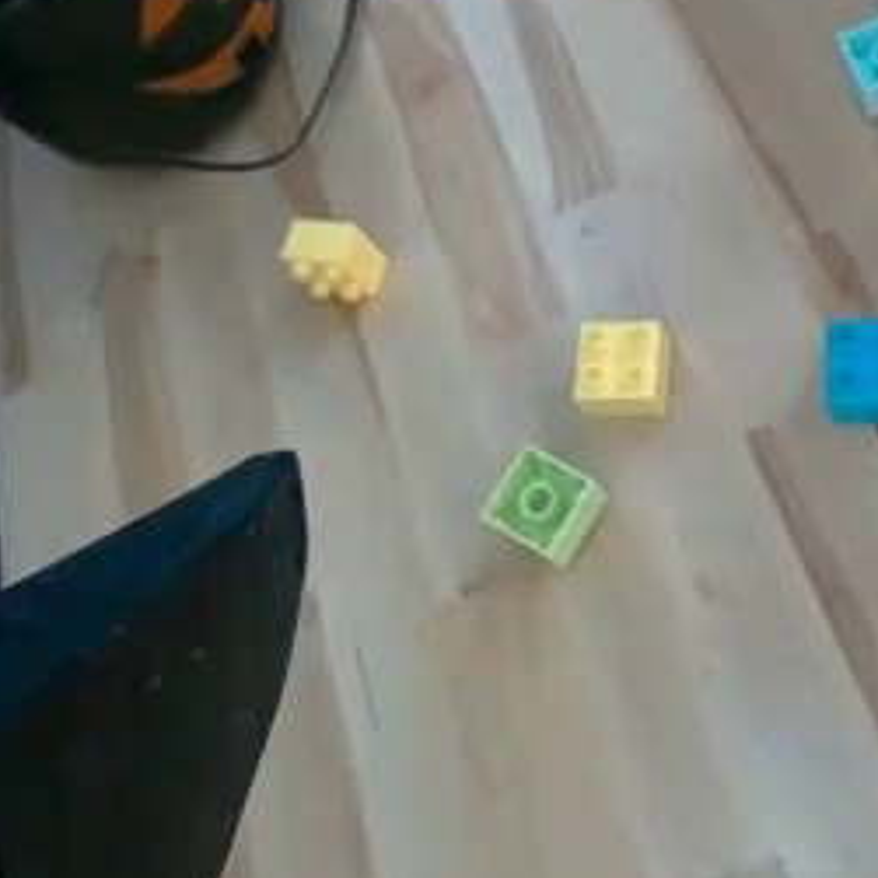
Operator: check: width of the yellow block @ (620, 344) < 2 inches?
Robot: yes
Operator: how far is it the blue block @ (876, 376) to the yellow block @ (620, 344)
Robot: Roughly 3.8 inches in a straight line.
